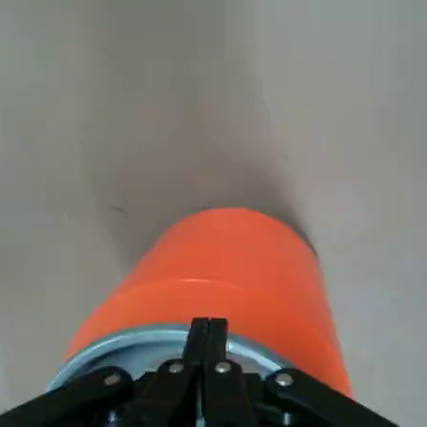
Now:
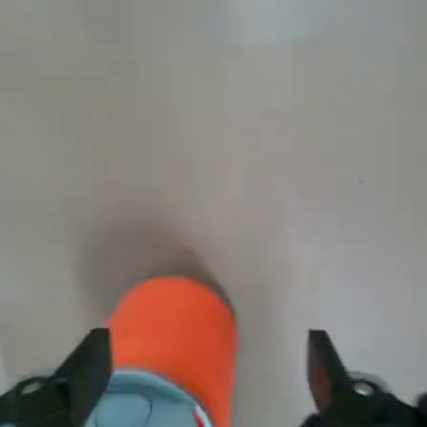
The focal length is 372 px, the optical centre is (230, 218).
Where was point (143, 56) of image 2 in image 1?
out of view
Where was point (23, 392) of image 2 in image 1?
on the gripper
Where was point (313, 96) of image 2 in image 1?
out of view
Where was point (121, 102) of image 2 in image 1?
out of view
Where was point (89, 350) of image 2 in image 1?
on the gripper
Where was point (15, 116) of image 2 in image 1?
out of view
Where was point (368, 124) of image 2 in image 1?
out of view
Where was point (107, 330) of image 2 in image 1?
on the gripper
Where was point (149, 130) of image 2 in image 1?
out of view
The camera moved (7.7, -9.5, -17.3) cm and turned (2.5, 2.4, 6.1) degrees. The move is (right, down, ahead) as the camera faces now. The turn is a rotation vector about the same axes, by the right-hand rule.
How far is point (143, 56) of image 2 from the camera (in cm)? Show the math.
Match in image 1: out of view, so can't triangulate
Estimated depth ≈ 48.4 cm
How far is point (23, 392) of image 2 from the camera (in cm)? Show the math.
Match in image 1: it moves with the camera, so can't triangulate
Estimated depth ≈ 9.9 cm
